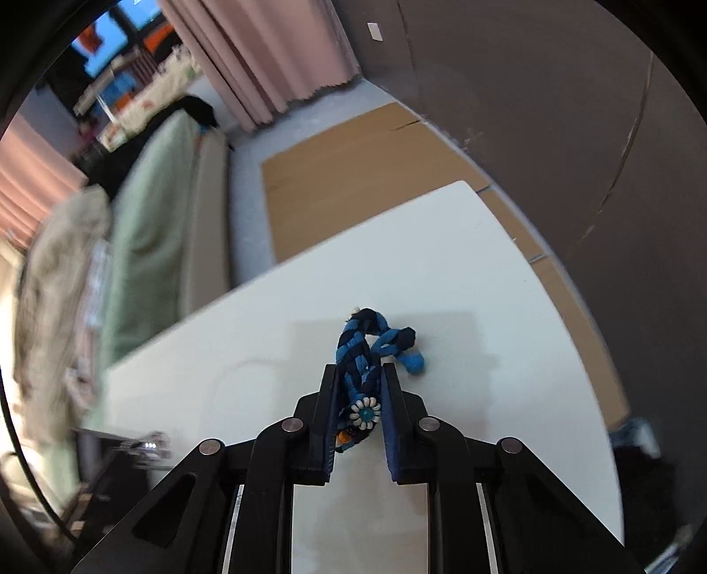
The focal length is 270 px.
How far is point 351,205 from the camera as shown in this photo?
80.5 centimetres

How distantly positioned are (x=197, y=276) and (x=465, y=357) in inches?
24.58

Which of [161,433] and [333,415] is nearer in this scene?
[333,415]

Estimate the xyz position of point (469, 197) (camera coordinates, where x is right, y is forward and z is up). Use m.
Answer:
(0.078, 0.168, 0.075)

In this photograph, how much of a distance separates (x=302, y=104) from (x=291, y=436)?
167.2 centimetres

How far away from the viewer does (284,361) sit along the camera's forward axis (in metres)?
0.170

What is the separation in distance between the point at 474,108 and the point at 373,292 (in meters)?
0.700

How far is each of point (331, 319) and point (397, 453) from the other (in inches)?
4.27

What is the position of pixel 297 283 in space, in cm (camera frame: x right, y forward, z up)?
(-4.2, 18.8, 1.5)

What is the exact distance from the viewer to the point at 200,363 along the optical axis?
0.194 metres

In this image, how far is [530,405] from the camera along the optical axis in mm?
114

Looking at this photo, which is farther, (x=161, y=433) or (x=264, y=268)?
(x=264, y=268)

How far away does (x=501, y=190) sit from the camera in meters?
0.650

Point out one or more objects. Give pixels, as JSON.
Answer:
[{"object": "blue braided bracelet", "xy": [354, 349]}]

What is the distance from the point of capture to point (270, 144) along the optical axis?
44.42 inches

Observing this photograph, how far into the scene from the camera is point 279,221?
0.877 m

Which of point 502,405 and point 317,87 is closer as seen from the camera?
point 502,405

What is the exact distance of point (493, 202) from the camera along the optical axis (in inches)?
25.80
